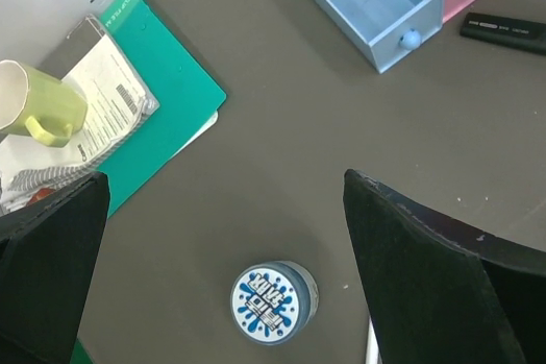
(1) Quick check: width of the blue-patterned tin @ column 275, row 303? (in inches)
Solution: 3.3in
